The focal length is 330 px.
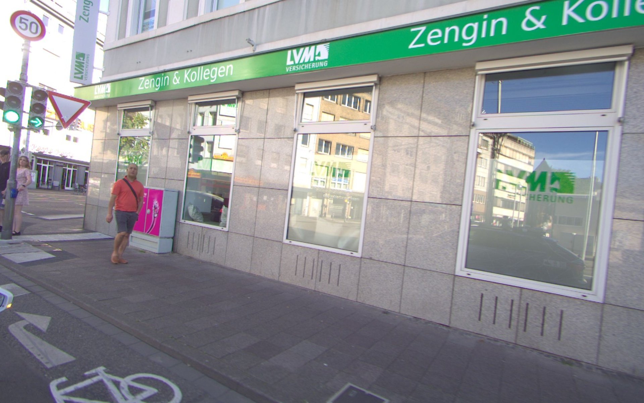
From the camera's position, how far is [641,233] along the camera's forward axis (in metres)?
3.34

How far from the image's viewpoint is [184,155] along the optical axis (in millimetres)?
7113

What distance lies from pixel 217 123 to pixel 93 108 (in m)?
4.57

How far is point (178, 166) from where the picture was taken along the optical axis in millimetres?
7225

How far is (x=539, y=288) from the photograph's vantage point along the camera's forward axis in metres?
3.79

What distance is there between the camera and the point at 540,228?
3814 millimetres

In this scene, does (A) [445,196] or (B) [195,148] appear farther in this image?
(B) [195,148]

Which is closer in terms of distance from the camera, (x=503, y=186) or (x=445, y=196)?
(x=503, y=186)

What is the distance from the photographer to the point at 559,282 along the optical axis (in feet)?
12.2

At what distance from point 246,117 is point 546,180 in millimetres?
4882

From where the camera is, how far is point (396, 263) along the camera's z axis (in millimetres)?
4646

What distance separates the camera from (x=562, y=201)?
3.73m

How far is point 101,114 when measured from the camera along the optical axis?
8988 mm

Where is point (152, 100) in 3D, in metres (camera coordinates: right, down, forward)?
(-3.98, -2.45, 7.68)

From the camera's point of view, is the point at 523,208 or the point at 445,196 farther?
the point at 445,196

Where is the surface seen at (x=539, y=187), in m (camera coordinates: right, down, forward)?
(2.51, -0.26, 3.84)

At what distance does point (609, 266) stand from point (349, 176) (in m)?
3.29

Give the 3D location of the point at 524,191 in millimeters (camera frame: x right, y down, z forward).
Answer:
(2400, -215, 3943)

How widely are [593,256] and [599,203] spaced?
1.83 feet

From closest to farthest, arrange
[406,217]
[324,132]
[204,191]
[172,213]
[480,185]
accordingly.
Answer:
[480,185]
[406,217]
[324,132]
[172,213]
[204,191]

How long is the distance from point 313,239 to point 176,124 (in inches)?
167

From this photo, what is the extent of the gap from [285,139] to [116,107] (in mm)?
5401

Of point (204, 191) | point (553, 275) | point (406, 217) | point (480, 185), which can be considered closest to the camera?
point (553, 275)
